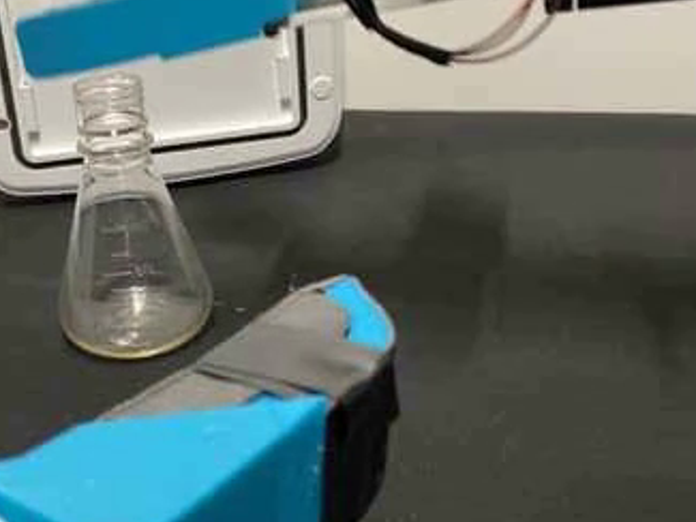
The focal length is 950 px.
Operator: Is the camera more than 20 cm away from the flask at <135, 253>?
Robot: Yep
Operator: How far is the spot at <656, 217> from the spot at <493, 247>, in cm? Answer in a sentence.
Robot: The distance from the spot at <656, 217> to the spot at <493, 247> is 11 cm.
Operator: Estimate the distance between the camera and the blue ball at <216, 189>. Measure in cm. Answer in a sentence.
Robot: The camera can't see the blue ball from here.
